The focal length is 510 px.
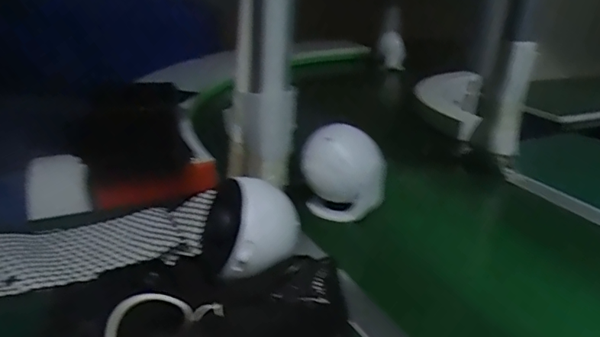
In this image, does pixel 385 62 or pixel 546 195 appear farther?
pixel 385 62

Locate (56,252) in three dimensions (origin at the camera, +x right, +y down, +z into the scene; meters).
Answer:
(-0.284, 0.099, 0.593)

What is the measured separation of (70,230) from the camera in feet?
2.025

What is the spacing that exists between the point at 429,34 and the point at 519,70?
0.773 metres

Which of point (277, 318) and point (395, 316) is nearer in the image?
point (277, 318)

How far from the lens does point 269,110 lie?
0.616 meters

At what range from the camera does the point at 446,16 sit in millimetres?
1509

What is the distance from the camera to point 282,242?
1.569 ft

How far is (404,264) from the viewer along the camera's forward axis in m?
0.954

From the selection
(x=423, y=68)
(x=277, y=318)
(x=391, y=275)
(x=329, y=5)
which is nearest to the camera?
(x=277, y=318)

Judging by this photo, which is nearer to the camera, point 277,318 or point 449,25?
point 277,318

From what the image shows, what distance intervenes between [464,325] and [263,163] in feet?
1.964

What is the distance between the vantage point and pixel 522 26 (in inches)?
52.32

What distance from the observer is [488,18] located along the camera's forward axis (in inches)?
56.88

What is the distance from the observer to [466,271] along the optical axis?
0.964 meters

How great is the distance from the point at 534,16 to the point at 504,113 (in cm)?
62.3

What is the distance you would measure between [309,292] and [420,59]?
1.263 metres

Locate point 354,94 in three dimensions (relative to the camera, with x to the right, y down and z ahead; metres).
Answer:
(0.179, -0.242, 1.664)

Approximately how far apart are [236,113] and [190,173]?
164mm

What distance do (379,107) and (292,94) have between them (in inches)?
44.68

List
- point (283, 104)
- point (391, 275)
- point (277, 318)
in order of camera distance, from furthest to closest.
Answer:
1. point (391, 275)
2. point (283, 104)
3. point (277, 318)

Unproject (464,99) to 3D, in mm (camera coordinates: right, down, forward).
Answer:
(484, -203, 1493)

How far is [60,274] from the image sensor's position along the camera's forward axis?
55.8 centimetres
